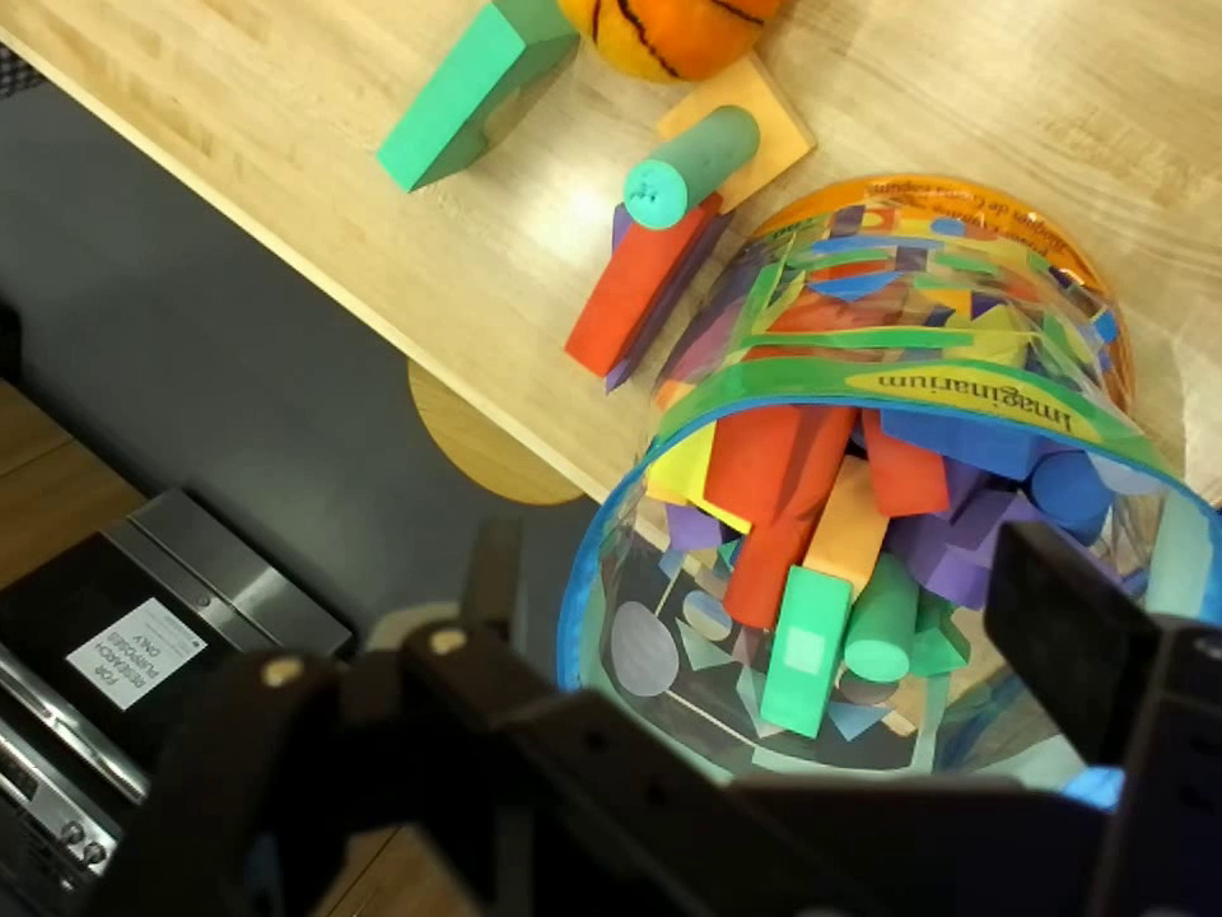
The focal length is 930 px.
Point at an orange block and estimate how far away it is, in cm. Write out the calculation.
Position in the image: (847, 525)
Endpoints: (822, 511), (883, 537)
Apparent span = √((883 − 822)² + (537 − 511)²) = 66 px
Physical span ≈ 3.8 cm
Depth = focal length × physical span / apparent span = 930 × 3.8 / 66 = 53.5 cm
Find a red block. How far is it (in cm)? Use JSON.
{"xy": [643, 287], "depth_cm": 61.0}
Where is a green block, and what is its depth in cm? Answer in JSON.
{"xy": [807, 652], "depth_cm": 56.5}
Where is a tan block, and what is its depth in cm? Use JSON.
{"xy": [773, 127], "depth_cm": 58.4}
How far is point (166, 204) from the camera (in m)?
2.288
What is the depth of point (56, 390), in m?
2.871
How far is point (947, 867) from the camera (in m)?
0.084
